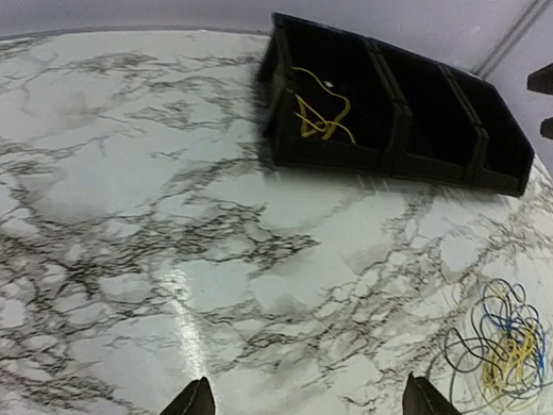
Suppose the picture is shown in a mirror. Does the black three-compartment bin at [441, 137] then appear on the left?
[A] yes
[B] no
A
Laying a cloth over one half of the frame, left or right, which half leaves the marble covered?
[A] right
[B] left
B
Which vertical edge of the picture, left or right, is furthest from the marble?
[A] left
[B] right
B
